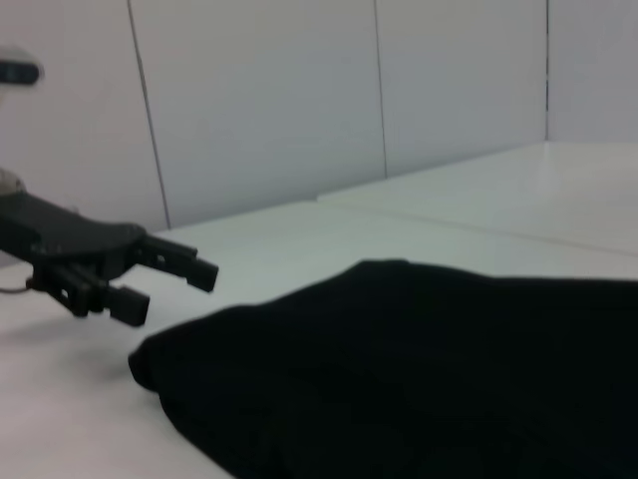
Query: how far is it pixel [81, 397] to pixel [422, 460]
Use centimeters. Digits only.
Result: 22.5
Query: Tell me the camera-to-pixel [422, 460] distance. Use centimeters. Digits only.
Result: 27.5
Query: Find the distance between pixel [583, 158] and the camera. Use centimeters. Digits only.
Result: 103.1
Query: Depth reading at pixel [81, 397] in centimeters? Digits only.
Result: 38.3
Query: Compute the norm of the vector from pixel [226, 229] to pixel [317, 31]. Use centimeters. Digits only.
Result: 36.8
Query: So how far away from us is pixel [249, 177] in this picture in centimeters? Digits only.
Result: 93.1
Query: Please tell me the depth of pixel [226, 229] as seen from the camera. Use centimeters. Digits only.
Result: 79.1
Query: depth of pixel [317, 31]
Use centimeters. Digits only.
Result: 94.8
